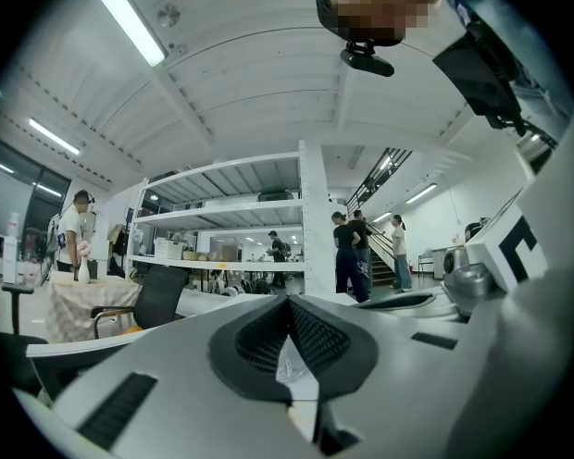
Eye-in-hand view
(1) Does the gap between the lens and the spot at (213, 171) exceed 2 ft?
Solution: yes
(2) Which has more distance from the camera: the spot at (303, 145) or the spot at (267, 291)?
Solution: The spot at (267, 291) is farther.
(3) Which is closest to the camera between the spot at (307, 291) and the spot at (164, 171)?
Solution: The closer one is the spot at (307, 291).
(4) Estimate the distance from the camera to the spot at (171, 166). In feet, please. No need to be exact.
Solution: The depth is 7 ft.
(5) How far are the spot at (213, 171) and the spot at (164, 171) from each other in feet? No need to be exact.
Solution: Somewhere around 7 ft.
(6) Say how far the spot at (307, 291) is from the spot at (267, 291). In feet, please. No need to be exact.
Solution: 6 ft or so.
